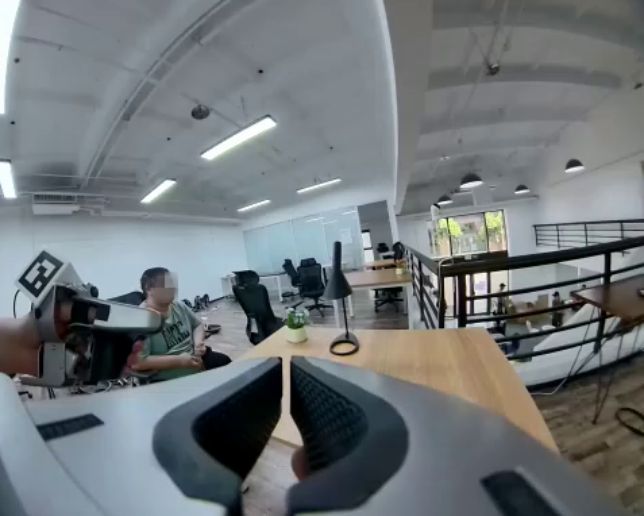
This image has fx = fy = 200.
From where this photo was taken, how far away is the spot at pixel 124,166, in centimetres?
Around 279.1 cm.
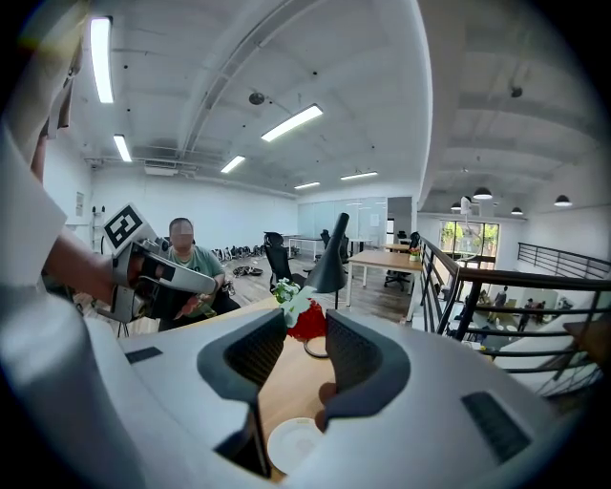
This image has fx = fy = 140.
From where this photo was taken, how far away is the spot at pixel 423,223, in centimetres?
Around 482.6 cm.
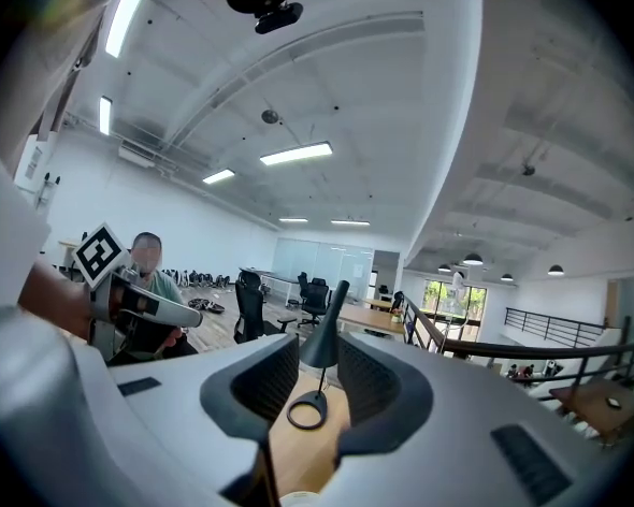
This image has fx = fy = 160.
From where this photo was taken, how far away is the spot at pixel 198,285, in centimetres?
Around 439.4 cm.
